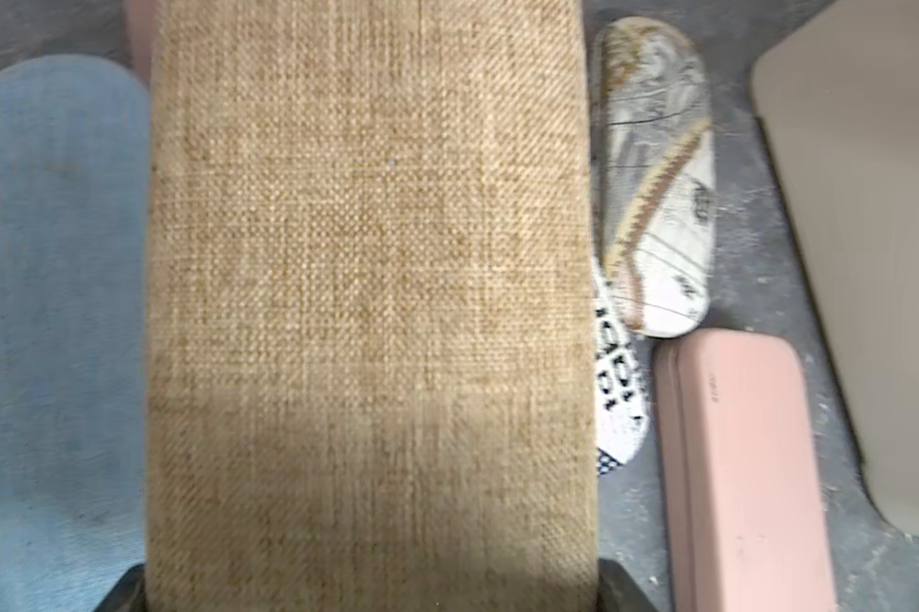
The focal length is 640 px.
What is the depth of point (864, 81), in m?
0.321
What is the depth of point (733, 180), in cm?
37.2
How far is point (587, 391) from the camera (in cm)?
8.6
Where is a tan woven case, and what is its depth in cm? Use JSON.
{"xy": [371, 250], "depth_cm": 8.0}
